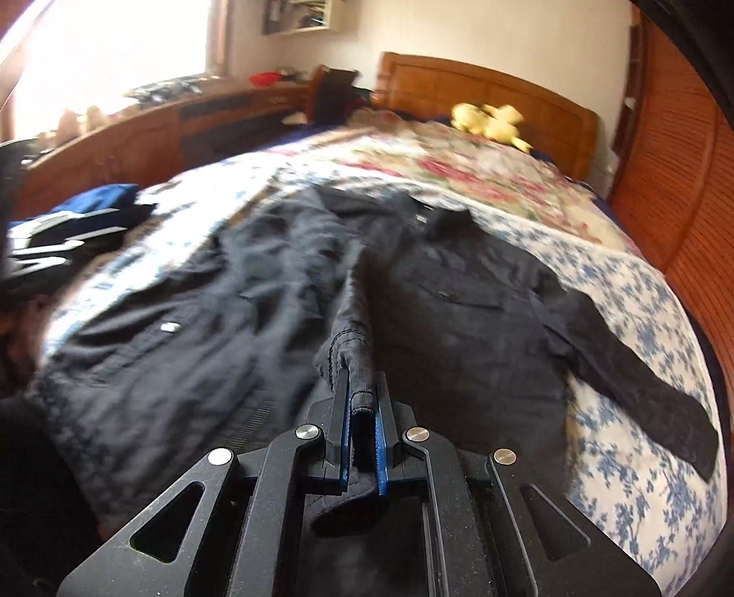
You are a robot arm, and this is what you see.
Relative to the camera, the point at (324, 177) sits at a depth of 0.638 meters.
As far as I can tell, the point at (291, 322) is 0.288 meters from the camera.
Comparing the point at (492, 105) and the point at (564, 216), the more distant object is the point at (492, 105).
The point at (270, 369) and the point at (492, 105) sit about 1.804 meters from each other.
Looking at the point at (374, 215) and the point at (270, 369), what sits nearer the lens is the point at (270, 369).
In the real scene, the point at (414, 511) and the point at (291, 322) are separated by 0.213 meters, point to point.
As far as I can tell, the point at (414, 511) is 0.147 meters from the camera.
